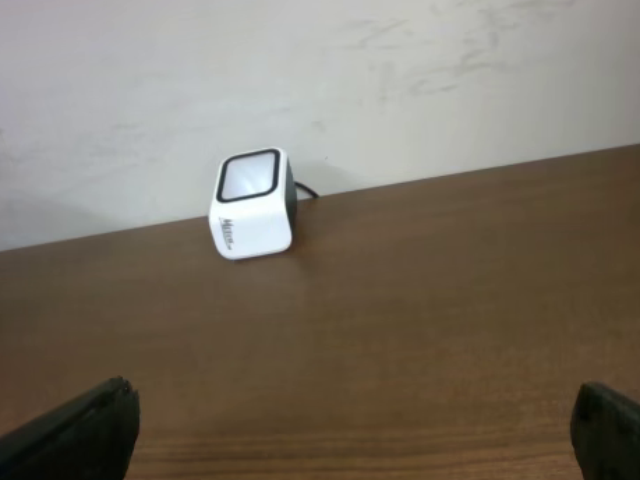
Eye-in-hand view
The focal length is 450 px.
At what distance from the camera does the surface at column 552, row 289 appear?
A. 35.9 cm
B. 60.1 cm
A
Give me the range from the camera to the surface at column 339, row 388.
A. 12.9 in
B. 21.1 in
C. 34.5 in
A
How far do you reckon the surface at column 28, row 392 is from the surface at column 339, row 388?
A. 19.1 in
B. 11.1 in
B
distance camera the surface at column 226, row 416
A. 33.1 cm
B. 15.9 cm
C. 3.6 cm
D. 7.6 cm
A
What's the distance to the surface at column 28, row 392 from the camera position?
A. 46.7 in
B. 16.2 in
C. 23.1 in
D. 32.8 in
B
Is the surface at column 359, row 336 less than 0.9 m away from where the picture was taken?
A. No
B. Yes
B
